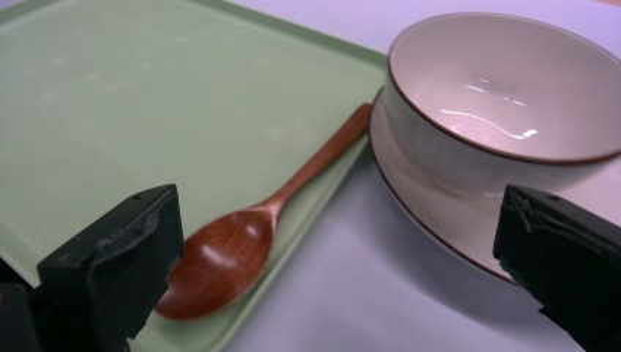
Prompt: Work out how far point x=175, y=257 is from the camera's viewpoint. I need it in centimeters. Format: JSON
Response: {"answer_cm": 8.4}

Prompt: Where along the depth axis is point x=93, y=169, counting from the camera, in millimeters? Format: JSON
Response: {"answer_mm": 206}

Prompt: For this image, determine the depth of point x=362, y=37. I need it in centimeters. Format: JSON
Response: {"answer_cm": 30.7}

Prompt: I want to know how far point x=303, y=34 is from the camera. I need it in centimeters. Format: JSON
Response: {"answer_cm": 29.4}

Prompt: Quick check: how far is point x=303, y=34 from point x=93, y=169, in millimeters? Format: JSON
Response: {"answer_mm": 205}

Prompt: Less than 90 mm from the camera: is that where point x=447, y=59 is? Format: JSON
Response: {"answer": false}

